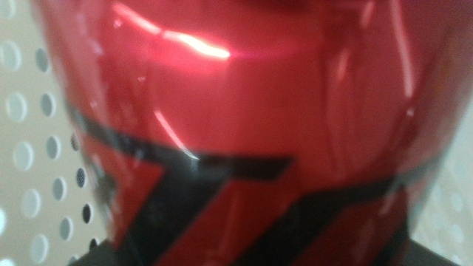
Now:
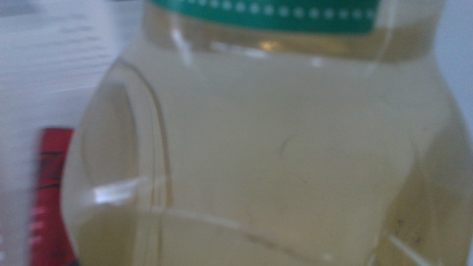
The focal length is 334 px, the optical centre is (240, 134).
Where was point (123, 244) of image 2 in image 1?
on the gripper
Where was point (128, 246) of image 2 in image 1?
on the gripper
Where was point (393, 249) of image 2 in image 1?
on the gripper
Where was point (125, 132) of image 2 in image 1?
out of view
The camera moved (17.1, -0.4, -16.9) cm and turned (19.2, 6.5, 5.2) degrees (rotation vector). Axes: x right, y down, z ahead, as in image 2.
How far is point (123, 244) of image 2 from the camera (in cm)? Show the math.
In image 1: it moves with the camera, so can't triangulate
Estimated depth ≈ 8.4 cm
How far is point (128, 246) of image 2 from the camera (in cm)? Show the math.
In image 1: it moves with the camera, so can't triangulate
Estimated depth ≈ 8.4 cm
